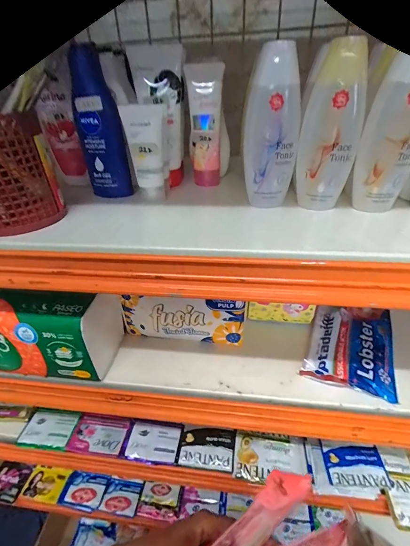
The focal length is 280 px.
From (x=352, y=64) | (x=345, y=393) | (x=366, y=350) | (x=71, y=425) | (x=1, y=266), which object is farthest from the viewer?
(x=71, y=425)

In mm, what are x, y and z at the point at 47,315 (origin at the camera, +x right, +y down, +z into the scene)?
(-174, 47, 307)

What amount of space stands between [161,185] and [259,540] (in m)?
0.355

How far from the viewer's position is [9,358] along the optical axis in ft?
1.126

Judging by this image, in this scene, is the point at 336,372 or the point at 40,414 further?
the point at 40,414

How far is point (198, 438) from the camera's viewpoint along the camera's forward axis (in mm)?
468

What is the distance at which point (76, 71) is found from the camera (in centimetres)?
28.4

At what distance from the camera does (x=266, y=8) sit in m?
0.520

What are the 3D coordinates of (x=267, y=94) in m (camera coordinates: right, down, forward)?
(0.056, -0.160, 0.247)

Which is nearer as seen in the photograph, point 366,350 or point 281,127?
point 281,127

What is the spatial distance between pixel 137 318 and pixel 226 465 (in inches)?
10.92

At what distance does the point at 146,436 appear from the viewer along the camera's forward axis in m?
0.486

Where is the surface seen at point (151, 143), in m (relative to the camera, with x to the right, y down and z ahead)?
(-0.054, -0.131, 0.280)

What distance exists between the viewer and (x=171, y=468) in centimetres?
45.1

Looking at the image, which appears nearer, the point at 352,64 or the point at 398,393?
the point at 352,64

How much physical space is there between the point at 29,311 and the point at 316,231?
0.337m

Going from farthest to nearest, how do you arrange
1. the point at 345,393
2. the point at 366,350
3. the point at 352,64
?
the point at 366,350
the point at 345,393
the point at 352,64

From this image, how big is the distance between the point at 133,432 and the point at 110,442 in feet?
0.137

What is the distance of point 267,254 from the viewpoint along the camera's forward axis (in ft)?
0.699

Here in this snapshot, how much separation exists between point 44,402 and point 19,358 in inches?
2.94

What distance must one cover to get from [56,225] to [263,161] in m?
0.218

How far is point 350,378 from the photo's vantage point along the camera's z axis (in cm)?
33.2

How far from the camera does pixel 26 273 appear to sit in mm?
249
